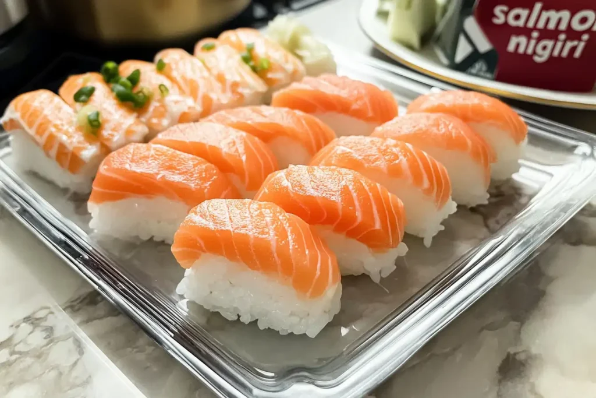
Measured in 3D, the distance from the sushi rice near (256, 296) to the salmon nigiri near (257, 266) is 1.1 centimetres.
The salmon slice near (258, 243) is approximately 2.8 centimetres in width.
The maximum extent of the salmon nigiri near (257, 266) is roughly 5.4 centimetres.
